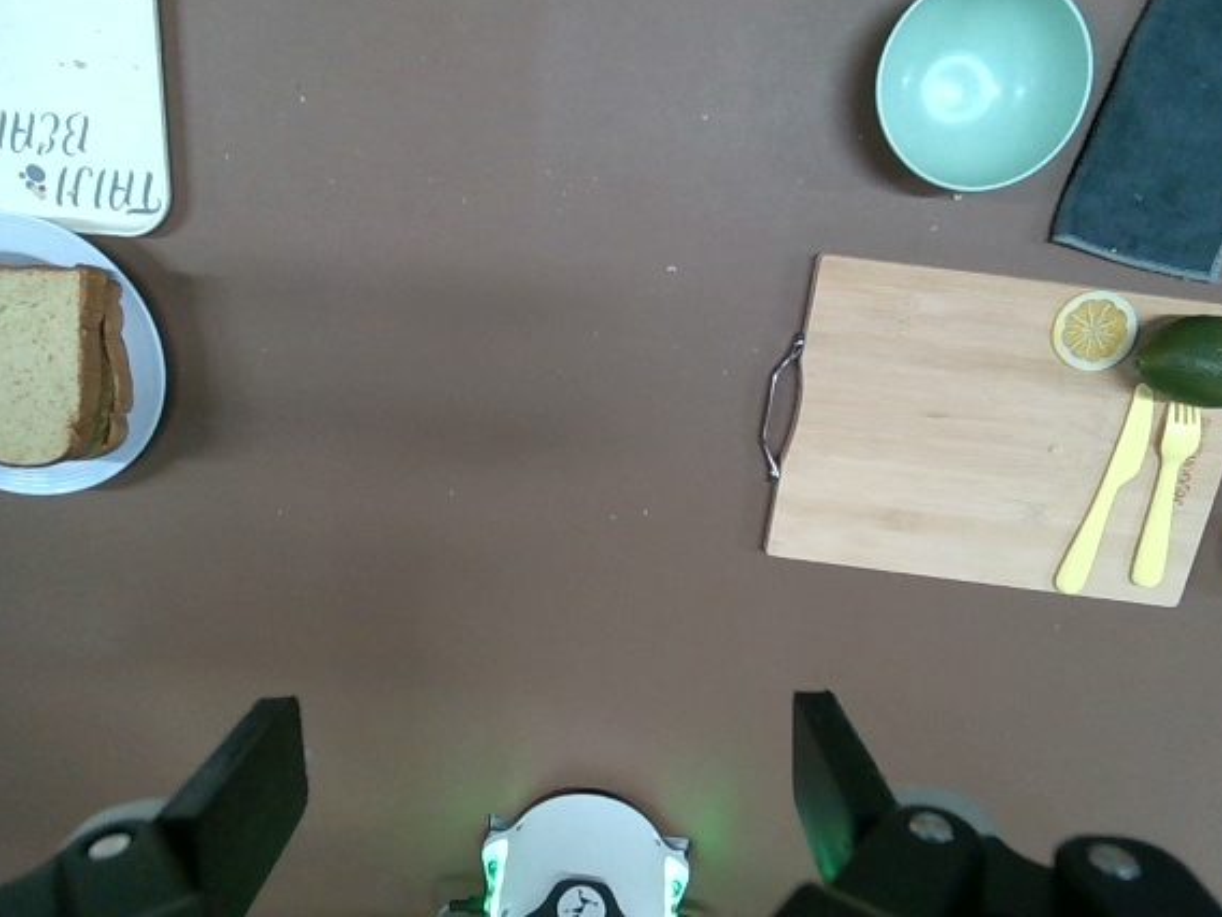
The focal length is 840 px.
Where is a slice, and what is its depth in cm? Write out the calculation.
Location: (37, 379)
Endpoints: (36, 268), (40, 464)
Apparent span = sqrt((40 - 36)^2 + (464 - 268)^2) = 196 px
Real span ≈ 13.8 cm
Distance from the camera = focal length * real span / apparent span = 840 * 13.8 / 196 = 59.1 cm
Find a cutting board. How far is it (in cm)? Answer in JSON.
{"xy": [947, 453], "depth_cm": 63.0}
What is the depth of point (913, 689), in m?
0.696
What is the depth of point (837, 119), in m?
0.582
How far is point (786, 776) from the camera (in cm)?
72.7
